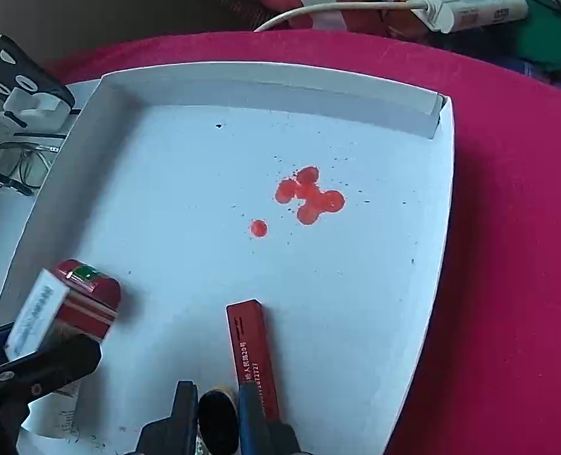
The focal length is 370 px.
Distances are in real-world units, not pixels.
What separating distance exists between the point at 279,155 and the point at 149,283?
4.57 inches

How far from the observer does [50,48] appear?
37.5cm

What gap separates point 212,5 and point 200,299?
0.860ft

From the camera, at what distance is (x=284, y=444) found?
82 millimetres

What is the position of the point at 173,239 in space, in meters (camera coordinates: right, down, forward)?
(-0.068, 0.007, 0.225)

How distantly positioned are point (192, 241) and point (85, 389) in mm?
122

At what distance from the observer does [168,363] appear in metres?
0.194

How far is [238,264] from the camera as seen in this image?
210 mm

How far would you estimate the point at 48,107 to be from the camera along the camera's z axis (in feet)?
0.853

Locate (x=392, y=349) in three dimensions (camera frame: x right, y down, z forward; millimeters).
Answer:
(60, 60, 175)

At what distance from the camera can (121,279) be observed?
222mm

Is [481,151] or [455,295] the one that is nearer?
[455,295]

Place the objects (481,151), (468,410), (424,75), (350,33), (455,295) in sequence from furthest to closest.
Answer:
(350,33)
(424,75)
(481,151)
(455,295)
(468,410)

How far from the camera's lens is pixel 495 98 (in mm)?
222

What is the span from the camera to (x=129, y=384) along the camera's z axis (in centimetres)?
19.3

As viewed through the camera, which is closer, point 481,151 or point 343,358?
point 343,358

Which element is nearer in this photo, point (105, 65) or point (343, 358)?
point (343, 358)

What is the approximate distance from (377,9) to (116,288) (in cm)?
29.3

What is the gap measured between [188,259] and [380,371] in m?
0.129

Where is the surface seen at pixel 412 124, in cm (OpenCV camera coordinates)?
(8.4, -6.6, 21.2)

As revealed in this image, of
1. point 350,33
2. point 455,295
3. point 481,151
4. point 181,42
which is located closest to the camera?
point 455,295

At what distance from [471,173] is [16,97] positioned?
36.4cm

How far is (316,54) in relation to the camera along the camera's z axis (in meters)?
0.264
